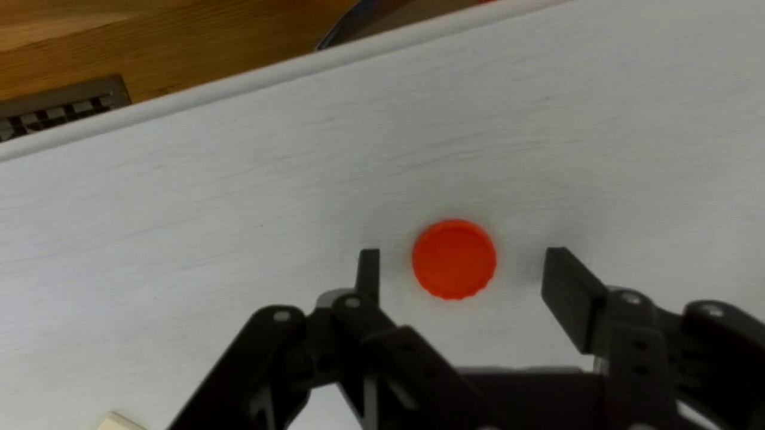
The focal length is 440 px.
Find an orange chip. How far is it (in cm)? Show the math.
Pixel: (453, 259)
Opposite edges: (415, 277), (492, 240)
Size in pixels = √((492 - 415)² + (277 - 240)²) = 85 px
True size ≈ 3.3 cm
Distance from the camera = focal length · true size / size in pixels = 440 · 3.3 / 85 = 17.1 cm
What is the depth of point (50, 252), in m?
0.177
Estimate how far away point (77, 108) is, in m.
0.809
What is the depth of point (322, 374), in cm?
11.8
